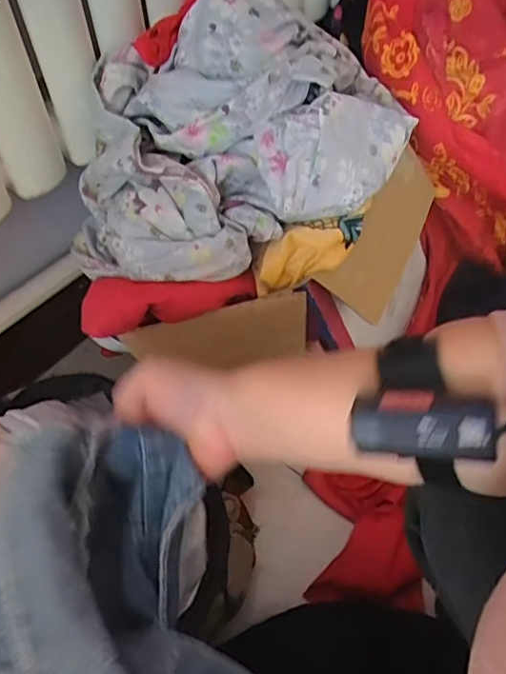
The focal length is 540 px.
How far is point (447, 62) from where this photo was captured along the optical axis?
0.742 meters

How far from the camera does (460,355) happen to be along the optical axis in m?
0.300

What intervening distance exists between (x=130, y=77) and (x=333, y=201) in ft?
0.743

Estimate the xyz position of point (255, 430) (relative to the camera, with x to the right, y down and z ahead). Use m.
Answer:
(0.002, 0.059, 0.336)

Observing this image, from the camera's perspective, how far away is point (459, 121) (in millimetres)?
720

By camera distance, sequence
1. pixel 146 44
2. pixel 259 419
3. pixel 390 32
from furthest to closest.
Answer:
pixel 390 32, pixel 146 44, pixel 259 419

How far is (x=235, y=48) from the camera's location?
475 millimetres

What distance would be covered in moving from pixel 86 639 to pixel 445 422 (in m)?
0.216

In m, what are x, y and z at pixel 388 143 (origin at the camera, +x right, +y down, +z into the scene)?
(0.133, -0.190, 0.528)

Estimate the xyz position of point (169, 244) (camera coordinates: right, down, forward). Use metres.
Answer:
(-0.078, -0.086, 0.496)

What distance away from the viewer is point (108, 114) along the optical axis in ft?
1.614

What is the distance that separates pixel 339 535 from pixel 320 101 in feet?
1.602

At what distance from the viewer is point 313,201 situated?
50.8cm

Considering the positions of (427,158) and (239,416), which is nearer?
(239,416)

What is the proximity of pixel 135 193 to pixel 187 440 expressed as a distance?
258 mm

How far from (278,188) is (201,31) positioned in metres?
0.156

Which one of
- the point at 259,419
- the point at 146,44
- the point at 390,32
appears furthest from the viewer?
the point at 390,32

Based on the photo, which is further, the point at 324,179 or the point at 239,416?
the point at 324,179

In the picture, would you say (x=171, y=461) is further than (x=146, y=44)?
No

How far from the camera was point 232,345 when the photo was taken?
22.58 inches

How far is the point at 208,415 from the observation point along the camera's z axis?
343 mm

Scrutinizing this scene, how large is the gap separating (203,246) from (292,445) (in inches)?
9.36

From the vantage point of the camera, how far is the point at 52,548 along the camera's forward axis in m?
0.300
